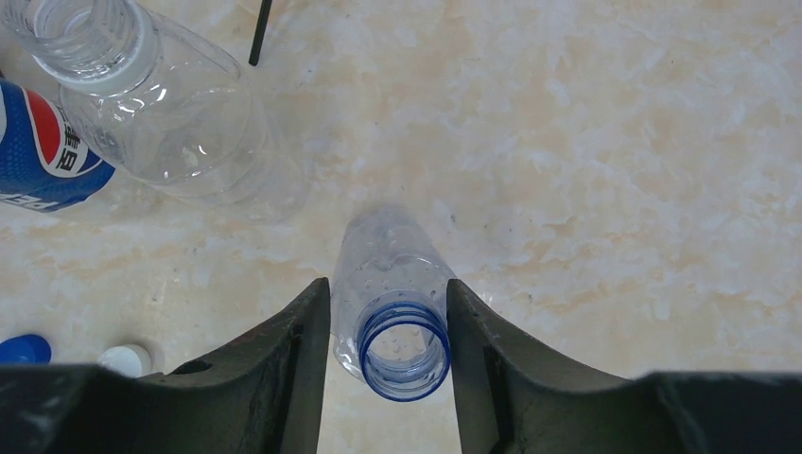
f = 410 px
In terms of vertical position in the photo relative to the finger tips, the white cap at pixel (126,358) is further down.
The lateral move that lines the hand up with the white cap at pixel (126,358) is 18.4 cm to the left.
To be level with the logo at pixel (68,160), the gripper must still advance 7.7 cm.
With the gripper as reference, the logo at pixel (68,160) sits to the left.
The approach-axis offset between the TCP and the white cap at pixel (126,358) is 3.1 cm.
